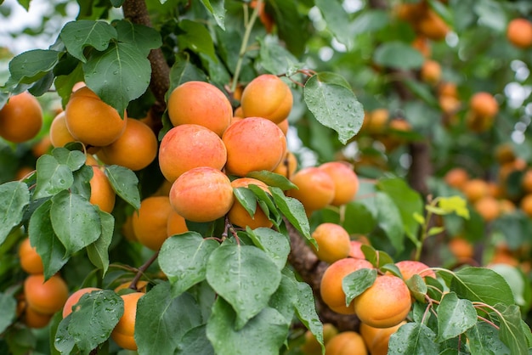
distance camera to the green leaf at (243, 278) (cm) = 55.9
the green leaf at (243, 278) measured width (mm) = 48
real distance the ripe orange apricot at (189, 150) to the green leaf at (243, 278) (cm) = 12.2
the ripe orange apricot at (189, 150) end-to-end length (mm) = 48
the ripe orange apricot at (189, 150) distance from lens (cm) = 63.6
